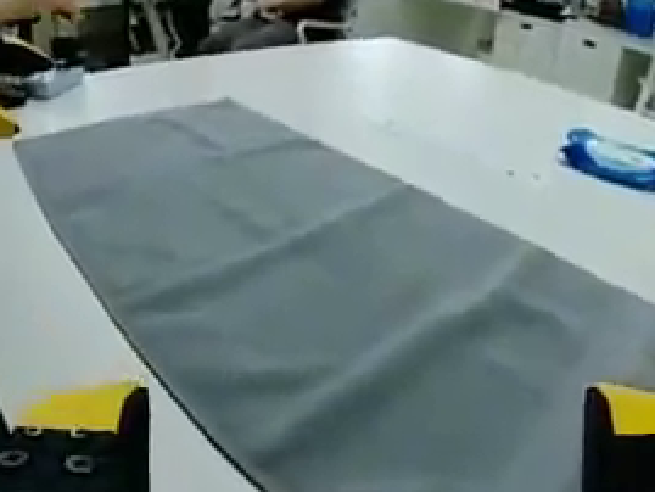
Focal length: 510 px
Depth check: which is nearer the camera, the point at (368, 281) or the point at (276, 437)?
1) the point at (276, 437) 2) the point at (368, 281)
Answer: 1
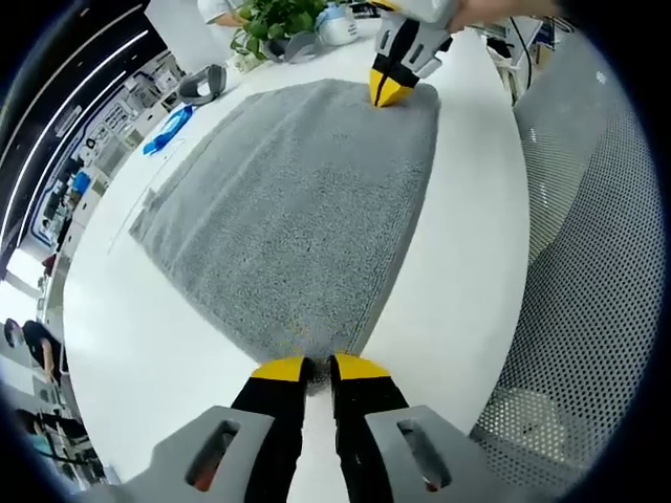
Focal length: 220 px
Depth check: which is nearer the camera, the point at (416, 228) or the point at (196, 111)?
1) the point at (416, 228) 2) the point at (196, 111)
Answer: 1
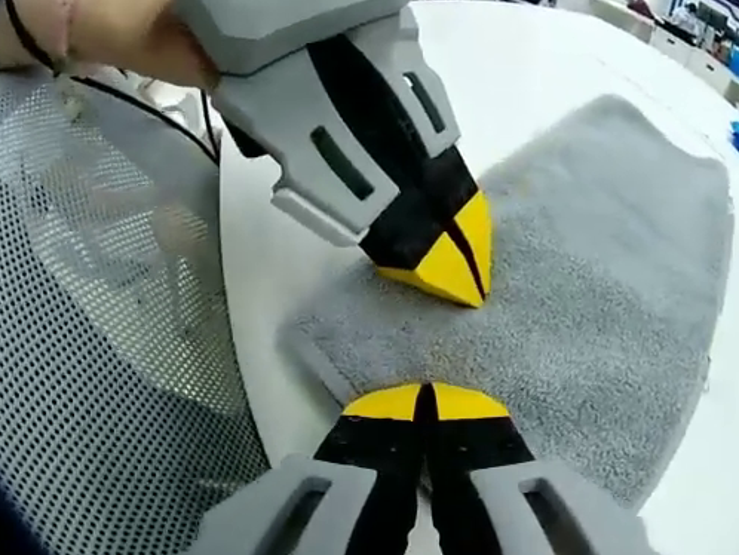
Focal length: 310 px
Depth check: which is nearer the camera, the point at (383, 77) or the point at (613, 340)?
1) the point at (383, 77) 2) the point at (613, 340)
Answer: 1
